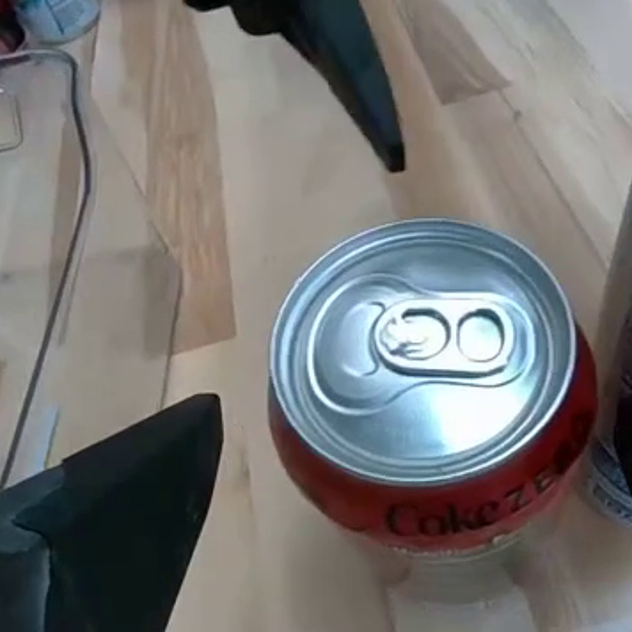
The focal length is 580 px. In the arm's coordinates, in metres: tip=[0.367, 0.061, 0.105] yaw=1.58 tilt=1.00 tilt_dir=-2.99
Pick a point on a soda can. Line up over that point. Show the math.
Soda can: at (434, 384)
Going straight down, the gripper lands at: (420, 421)
Error right in the image ≈ 0.004 m
Error up in the image ≈ 0.000 m
Image right, in the arm's axes = (cos(yaw), sin(yaw)) = (cos(1.58), sin(1.58)) = (-0.009, 1.000)
Image up, in the arm's axes = (-sin(yaw), cos(yaw)) = (-1.000, -0.009)
Move = error right · image right + error up · image up = 0.004 · (-0.009, 1.000) + 0.000 · (-1.000, -0.009) = (0.000, 0.004) m
Target = tip + move = (0.367, 0.061) + (0.000, 0.004) = (0.367, 0.065) m
Length of the move = √(0.000² + 0.004²) = 0.004 m
Lined up already (within 0.02 m)? 0.004 < 0.02, so yes
